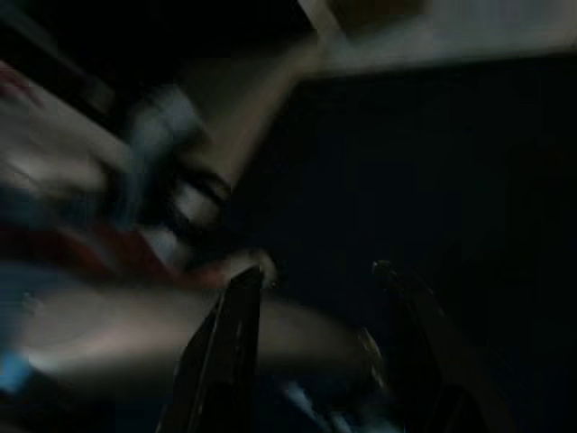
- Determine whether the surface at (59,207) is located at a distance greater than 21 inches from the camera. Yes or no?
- No.
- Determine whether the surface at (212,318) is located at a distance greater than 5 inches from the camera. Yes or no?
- No.
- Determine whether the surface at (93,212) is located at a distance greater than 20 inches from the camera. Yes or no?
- No.
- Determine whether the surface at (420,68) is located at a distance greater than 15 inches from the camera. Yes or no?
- Yes.
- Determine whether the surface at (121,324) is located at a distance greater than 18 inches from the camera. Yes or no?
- No.
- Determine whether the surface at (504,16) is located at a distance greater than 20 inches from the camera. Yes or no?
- Yes.
